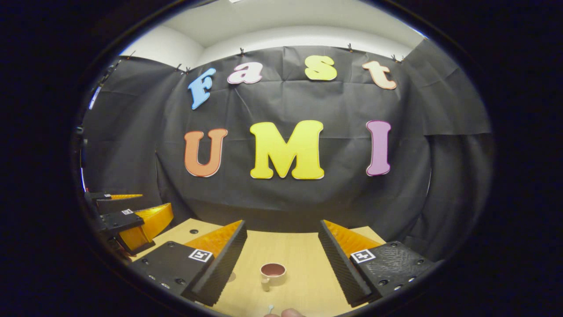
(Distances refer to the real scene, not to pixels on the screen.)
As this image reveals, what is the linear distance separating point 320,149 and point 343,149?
0.381 ft

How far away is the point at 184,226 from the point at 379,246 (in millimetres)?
909

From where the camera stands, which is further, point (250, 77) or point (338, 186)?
point (250, 77)

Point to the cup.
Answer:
(273, 274)

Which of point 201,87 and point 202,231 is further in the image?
point 201,87

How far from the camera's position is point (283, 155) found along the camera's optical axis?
668 mm

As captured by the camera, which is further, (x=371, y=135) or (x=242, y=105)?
(x=242, y=105)

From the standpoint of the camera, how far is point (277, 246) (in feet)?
1.82

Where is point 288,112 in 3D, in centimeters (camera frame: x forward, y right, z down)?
(68.1, 3.0, -28.5)

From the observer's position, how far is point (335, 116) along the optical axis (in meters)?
0.64

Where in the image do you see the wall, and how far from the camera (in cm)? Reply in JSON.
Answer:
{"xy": [286, 203], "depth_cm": 66.0}

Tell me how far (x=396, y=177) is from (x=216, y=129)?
3.529 ft

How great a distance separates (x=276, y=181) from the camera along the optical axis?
0.67m

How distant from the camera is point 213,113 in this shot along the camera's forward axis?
74.5cm

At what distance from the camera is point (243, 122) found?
712 millimetres

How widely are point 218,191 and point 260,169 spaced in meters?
0.28

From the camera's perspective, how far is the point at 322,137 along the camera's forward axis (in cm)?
64.9

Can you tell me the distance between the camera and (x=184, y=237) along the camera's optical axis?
0.49m

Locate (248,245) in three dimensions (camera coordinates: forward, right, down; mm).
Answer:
(542, -161, 448)
